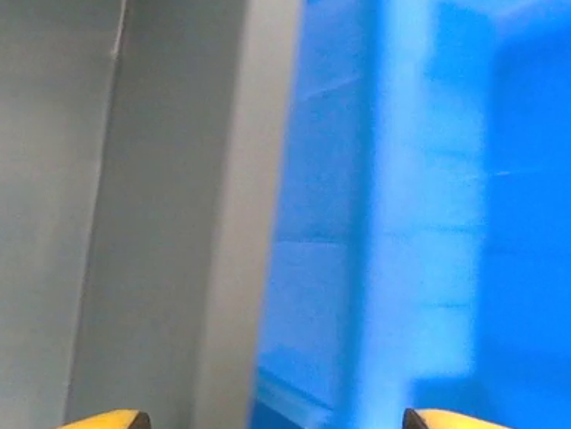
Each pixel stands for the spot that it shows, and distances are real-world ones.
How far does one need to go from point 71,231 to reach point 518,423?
0.199 meters

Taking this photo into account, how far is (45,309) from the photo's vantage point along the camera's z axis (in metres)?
0.184

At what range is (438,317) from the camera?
0.850ft

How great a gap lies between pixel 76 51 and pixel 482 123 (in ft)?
0.591

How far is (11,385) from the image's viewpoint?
179 mm

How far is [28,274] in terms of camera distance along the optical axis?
182 millimetres

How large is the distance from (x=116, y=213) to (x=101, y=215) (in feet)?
0.056

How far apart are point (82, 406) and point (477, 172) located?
194 millimetres

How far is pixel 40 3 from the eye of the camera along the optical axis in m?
0.184

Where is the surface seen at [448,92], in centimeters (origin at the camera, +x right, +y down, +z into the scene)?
(7.3, -5.5, 26.2)

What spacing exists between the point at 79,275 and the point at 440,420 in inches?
5.50

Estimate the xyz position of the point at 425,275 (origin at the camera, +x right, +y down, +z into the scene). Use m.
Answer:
(0.061, 0.027, 0.256)

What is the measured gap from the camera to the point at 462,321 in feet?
0.871

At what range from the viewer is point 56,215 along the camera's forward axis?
7.33 inches

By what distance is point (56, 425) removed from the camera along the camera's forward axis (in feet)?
0.610

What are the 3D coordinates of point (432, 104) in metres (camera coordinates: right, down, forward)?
(0.065, -0.048, 0.257)

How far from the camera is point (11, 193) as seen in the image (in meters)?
0.180
